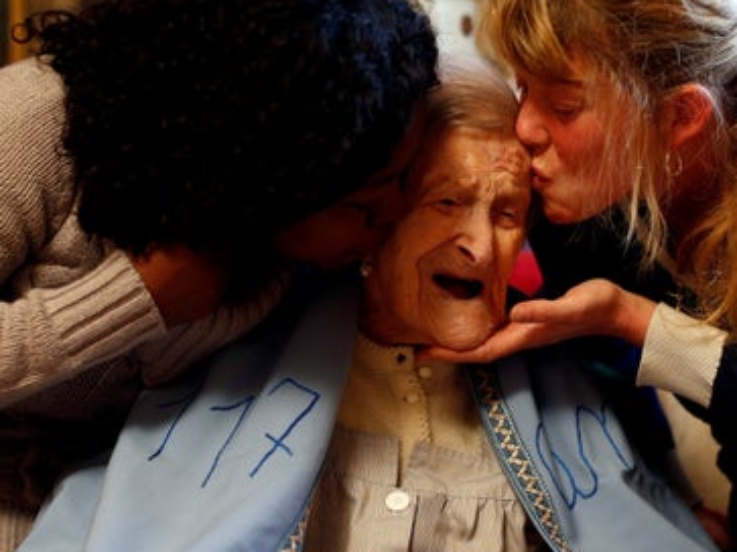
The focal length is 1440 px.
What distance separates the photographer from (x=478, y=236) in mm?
1625

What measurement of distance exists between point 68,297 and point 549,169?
0.56 metres

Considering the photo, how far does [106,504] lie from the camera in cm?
154

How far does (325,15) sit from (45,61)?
35cm

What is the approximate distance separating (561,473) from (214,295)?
0.47 m

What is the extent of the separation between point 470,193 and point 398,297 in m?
0.15

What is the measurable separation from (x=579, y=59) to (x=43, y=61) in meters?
0.60

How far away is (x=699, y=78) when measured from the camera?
1.62 metres

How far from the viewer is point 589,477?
5.66ft

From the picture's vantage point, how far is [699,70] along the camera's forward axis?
1.62m

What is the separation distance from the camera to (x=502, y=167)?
1655mm

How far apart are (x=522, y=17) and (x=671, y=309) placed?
0.38 metres

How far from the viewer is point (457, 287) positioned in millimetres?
1691

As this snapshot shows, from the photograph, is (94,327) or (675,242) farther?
(675,242)

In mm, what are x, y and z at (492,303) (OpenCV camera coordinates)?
(144, 32, 1675)

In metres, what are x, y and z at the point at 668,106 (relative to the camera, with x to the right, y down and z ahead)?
(0.34, -0.19, 1.63)

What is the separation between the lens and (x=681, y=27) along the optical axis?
1589mm

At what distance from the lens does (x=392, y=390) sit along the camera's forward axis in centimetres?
174

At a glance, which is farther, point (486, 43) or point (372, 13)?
point (486, 43)

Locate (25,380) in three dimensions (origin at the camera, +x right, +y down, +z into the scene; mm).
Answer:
(-344, 105, 1466)
